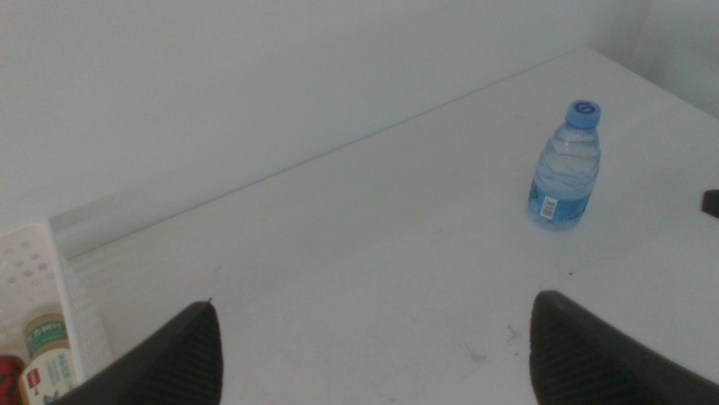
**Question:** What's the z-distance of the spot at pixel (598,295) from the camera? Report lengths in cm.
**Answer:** approx. 55.0 centimeters

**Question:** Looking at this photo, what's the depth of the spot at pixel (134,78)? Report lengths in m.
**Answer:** approx. 0.546 meters

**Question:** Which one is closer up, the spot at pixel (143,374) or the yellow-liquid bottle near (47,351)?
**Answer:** the spot at pixel (143,374)

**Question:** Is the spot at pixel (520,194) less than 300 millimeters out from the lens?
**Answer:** no

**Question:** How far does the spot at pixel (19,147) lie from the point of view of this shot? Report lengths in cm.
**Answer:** approx. 53.5 centimeters

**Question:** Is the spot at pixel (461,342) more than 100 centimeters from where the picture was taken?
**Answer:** no

